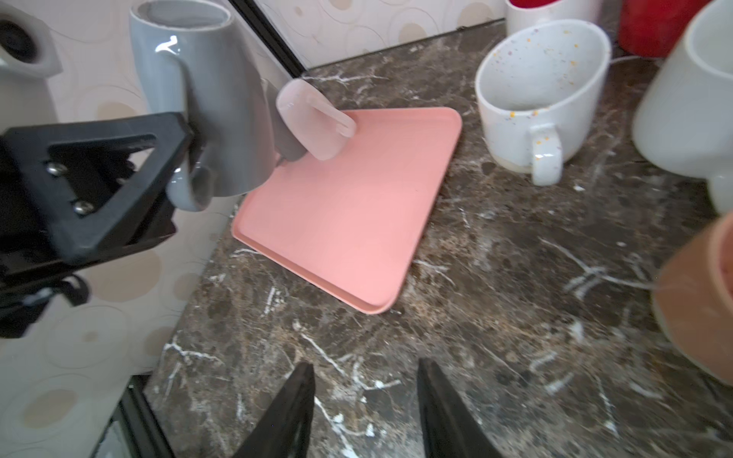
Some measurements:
> For a straight-on approach to the white mug at (665,134), what lateral and vertical repositioning does the gripper need first? Write numbers in words.
Right nine inches; up two inches
> Ignoring left-right and up-down, how far ahead of the fingers along the tool axis is the white mug at (665,134)? Write numbers in words.
Five inches
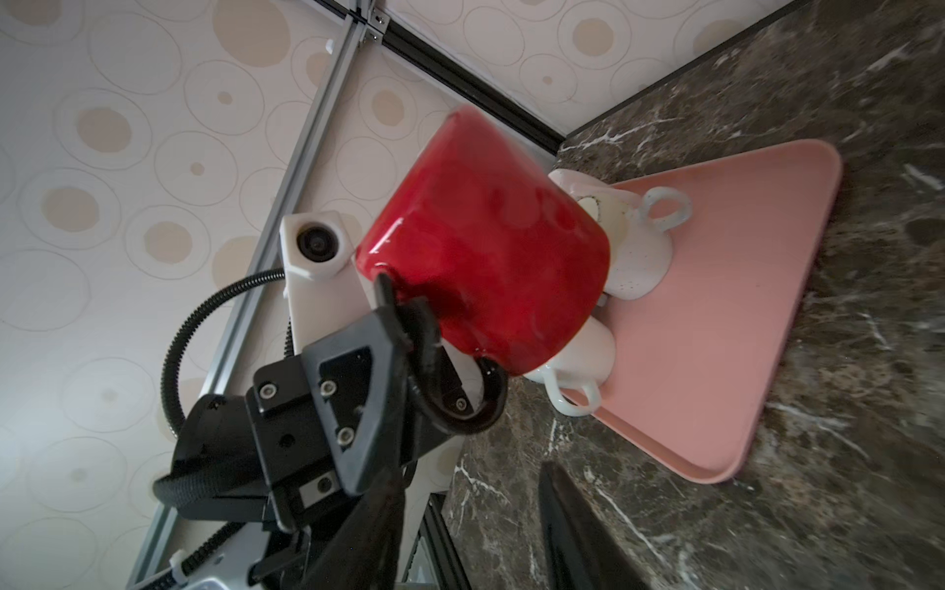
> For a straight-on approach to the handle at (657,193), what lateral and vertical repositioning does the gripper need first? Write numbers in words.
Right seven inches; up one inch
> Ignoring left-right and up-down, how far ahead of the fingers along the tool axis is the white mug at (579,367)? Write numbers in words.
Eight inches
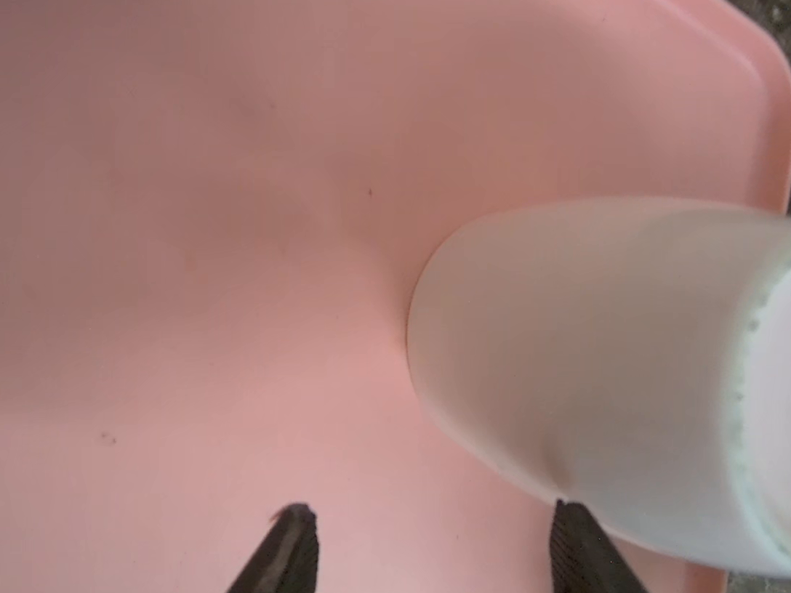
> For a straight-on approach to the mug at (763,317), what lateral and vertical repositioning does the gripper need first? Write numbers in words.
Right two inches; up two inches
> Ignoring left-right and up-down, how far ahead of the fingers along the tool axis is the pink tray at (137,107)? Write numbers in words.
Three inches
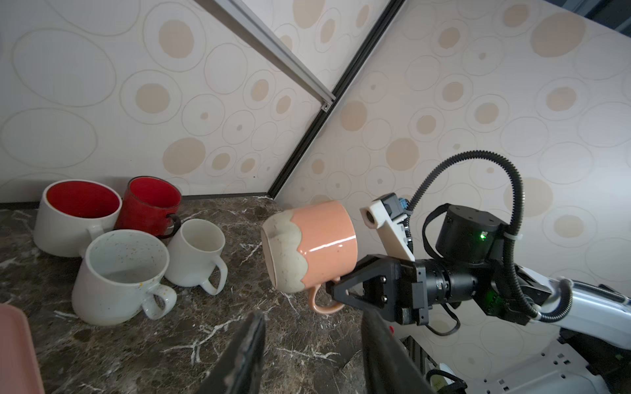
> Ignoring left-right and up-down, how far ahead of the fingers along the tool axis is the white mug at (126,260)? Write numbers in words.
Eight inches
